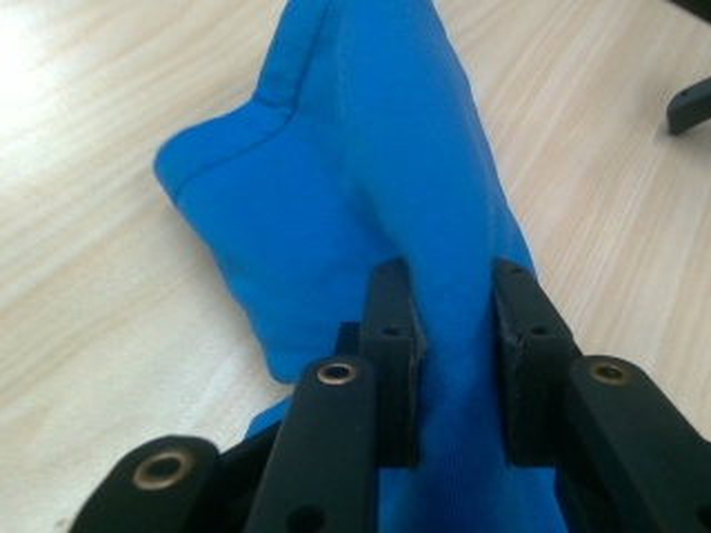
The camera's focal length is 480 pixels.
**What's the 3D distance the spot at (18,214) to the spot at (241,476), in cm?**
roughly 14.5 cm

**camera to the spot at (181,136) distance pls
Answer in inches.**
roughly 7.0 in

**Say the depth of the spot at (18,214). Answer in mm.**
roughly 167 mm

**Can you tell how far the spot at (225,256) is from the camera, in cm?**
roughly 15.4 cm

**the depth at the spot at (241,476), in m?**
roughly 0.066 m

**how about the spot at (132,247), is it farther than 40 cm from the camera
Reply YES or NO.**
NO

